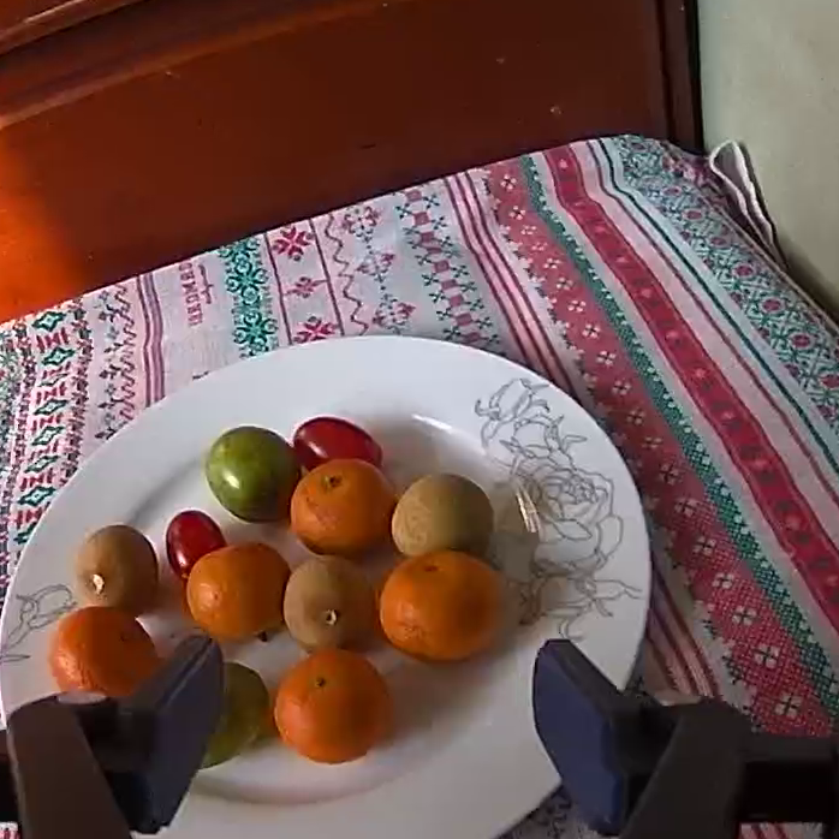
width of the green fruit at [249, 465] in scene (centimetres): 3.0
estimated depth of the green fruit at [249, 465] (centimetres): 28.2
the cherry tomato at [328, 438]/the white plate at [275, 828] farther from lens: cherry tomato
